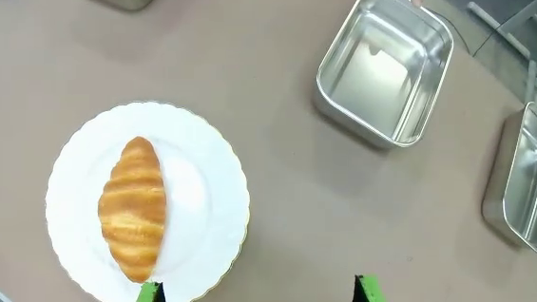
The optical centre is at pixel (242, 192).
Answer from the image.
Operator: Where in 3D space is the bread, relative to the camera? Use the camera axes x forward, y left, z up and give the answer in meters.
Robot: (0.312, 0.102, -0.014)
